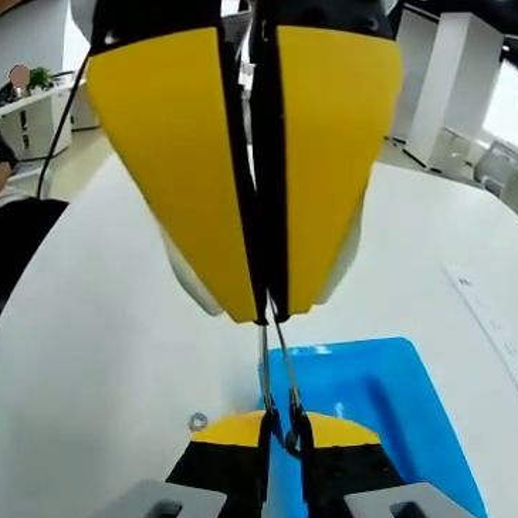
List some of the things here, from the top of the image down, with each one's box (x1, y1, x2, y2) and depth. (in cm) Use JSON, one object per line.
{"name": "white cabinet", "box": [71, 81, 99, 131], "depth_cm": 291.3}
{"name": "small metal nut", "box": [187, 412, 209, 433], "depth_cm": 19.6}

